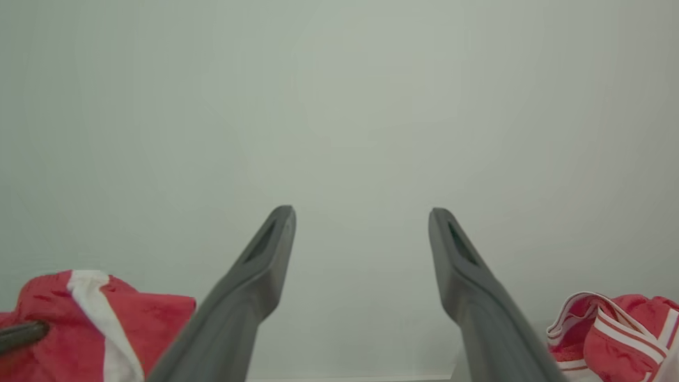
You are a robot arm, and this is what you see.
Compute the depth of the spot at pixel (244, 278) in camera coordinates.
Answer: It's about 8.0 cm away.
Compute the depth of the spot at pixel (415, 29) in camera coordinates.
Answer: It's about 60.1 cm away.
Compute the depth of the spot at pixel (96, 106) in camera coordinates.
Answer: It's about 72.2 cm away.
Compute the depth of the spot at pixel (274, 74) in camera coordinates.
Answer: It's about 65.5 cm away.
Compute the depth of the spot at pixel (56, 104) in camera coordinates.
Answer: It's about 73.5 cm away.
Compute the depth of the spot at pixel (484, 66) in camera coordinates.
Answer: It's about 59.4 cm away.
